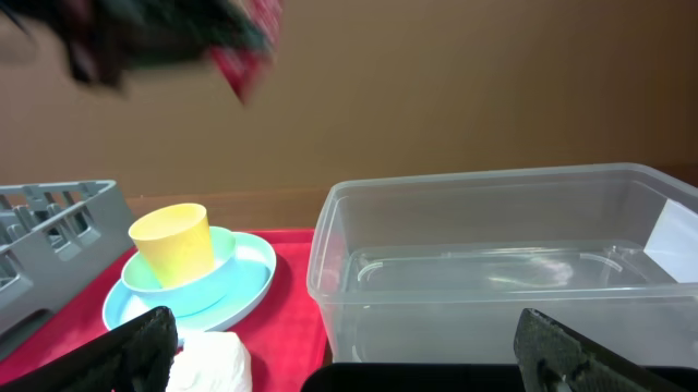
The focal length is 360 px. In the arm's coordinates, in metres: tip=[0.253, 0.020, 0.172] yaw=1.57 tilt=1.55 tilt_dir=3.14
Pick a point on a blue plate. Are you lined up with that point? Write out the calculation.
Blue plate: pixel (253, 268)
Going straight down, the gripper lands: below the image
Offset right in the image ~ -0.126 m
Offset up in the image ~ 0.261 m
Image right, in the arm's axes = (cos(yaw), sin(yaw)) = (cos(1.57), sin(1.57)) = (0.001, 1.000)
Image up, in the arm's axes = (-sin(yaw), cos(yaw)) = (-1.000, 0.001)
Move = offset right * image right + offset up * image up = -0.126 * (0.001, 1.000) + 0.261 * (-1.000, 0.001) = (-0.261, -0.126) m
Target = tip + move = (0.253, 0.020) + (-0.261, -0.126) = (-0.008, -0.106) m
Distance to move = sqrt((-0.261)**2 + (-0.126)**2) = 0.290 m
Lined up (within 0.02 m)? 0.290 >= 0.02, so no
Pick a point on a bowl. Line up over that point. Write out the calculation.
Bowl: pixel (190, 297)
Going straight down, the gripper lands: below the image
Offset right in the image ~ -0.166 m
Offset up in the image ~ 0.191 m
Image right, in the arm's axes = (cos(yaw), sin(yaw)) = (cos(1.57), sin(1.57)) = (0.001, 1.000)
Image up, in the arm's axes = (-sin(yaw), cos(yaw)) = (-1.000, 0.001)
Move = offset right * image right + offset up * image up = -0.166 * (0.001, 1.000) + 0.191 * (-1.000, 0.001) = (-0.191, -0.166) m
Target = tip + move = (0.253, 0.020) + (-0.191, -0.166) = (0.062, -0.146) m
Distance to move = sqrt((-0.191)**2 + (-0.166)**2) = 0.253 m
Lined up to begin with (within 0.02 m)? 0.253 >= 0.02, so no
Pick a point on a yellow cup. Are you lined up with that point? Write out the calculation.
Yellow cup: pixel (170, 233)
Going straight down, the gripper lands: below the image
Offset right in the image ~ -0.188 m
Offset up in the image ~ 0.232 m
Image right, in the arm's axes = (cos(yaw), sin(yaw)) = (cos(1.57), sin(1.57)) = (0.001, 1.000)
Image up, in the arm's axes = (-sin(yaw), cos(yaw)) = (-1.000, 0.001)
Move = offset right * image right + offset up * image up = -0.188 * (0.001, 1.000) + 0.232 * (-1.000, 0.001) = (-0.232, -0.188) m
Target = tip + move = (0.253, 0.020) + (-0.232, -0.188) = (0.021, -0.168) m
Distance to move = sqrt((-0.232)**2 + (-0.188)**2) = 0.299 m
Lined up (within 0.02 m)? 0.299 >= 0.02, so no
